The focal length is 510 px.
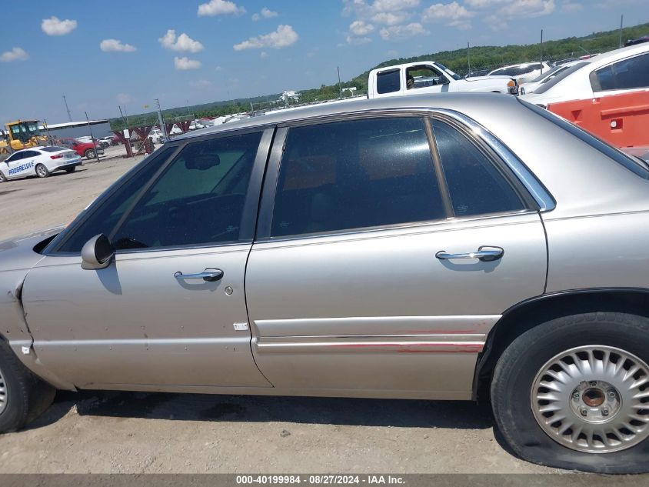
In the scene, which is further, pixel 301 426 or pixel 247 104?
pixel 247 104

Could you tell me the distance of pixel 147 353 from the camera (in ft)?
9.19

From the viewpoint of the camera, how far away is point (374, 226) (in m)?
2.42

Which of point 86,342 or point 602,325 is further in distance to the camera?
point 86,342

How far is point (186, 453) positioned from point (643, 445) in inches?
91.3

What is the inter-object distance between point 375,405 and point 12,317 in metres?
2.21

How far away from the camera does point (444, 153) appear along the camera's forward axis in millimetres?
2428

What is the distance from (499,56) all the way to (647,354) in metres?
51.8

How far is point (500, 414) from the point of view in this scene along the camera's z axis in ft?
7.93

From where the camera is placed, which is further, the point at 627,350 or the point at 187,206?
the point at 187,206

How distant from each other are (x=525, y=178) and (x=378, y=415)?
1.62 m

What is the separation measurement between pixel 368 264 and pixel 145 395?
2166mm

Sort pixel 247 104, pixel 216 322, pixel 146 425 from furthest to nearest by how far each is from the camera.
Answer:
pixel 247 104
pixel 146 425
pixel 216 322

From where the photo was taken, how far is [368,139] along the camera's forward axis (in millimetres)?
2592

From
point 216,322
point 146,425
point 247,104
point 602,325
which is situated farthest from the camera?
point 247,104

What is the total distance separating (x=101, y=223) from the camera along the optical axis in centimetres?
293

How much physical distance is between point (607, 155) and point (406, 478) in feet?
5.93

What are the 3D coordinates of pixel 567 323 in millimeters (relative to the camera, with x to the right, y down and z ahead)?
(1053, 347, 2214)

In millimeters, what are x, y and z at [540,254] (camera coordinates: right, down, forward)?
(913, 45, 2159)

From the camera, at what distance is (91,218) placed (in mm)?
2954

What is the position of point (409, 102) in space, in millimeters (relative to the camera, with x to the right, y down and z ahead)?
(435, -721, 2612)

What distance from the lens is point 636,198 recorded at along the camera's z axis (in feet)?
7.14

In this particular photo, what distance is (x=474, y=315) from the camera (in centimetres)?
229
